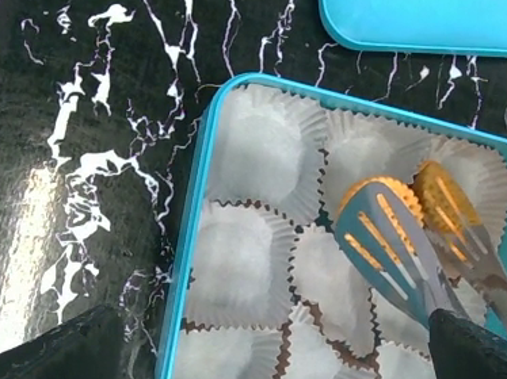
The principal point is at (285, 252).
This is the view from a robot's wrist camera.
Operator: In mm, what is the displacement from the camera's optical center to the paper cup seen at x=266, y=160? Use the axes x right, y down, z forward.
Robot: [-11, -51, 293]
